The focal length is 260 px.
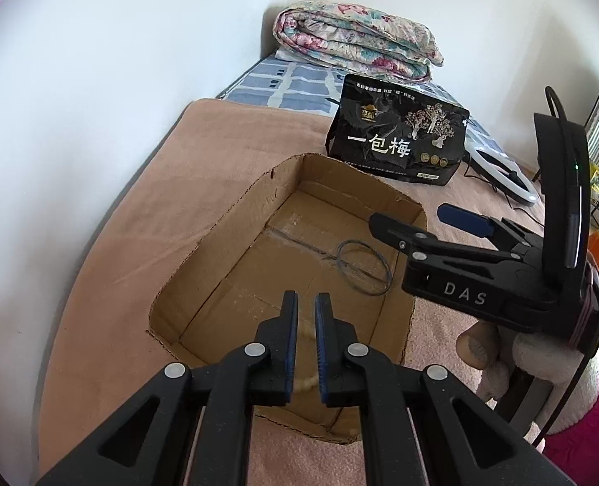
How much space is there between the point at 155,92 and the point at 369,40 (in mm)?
911

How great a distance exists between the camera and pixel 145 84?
0.29 m

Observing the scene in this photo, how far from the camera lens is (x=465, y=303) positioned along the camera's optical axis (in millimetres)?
95

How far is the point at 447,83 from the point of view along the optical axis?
1224 millimetres

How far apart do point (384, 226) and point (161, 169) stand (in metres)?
0.33

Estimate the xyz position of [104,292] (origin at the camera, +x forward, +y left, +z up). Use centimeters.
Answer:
(21.0, 20.5, -5.4)

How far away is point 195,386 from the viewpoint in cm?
6.5

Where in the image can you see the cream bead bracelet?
[364,268]

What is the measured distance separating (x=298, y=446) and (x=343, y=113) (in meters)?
0.40

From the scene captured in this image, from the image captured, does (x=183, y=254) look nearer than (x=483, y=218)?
No

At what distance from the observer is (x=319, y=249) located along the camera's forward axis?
282 millimetres

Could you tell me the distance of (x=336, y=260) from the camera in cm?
27.7

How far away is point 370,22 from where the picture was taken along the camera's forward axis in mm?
698

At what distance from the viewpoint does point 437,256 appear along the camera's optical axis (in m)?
0.11

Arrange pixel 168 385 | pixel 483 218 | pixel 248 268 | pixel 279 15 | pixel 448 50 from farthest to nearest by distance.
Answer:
pixel 448 50 > pixel 279 15 > pixel 248 268 > pixel 483 218 > pixel 168 385

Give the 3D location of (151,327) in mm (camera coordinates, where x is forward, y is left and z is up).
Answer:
(151, 103, -60)

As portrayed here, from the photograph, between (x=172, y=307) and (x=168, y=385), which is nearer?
(x=168, y=385)

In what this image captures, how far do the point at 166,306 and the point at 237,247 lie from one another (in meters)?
0.10
